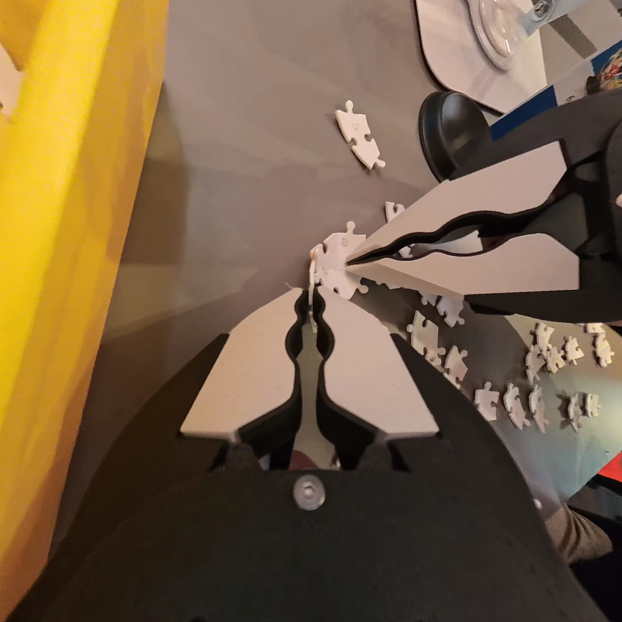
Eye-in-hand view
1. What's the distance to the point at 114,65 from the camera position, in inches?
2.1 inches
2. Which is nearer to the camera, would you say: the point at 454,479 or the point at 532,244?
the point at 454,479
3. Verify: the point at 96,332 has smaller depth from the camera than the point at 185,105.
yep
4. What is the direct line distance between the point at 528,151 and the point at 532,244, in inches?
1.6 inches
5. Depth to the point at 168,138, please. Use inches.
4.8 inches
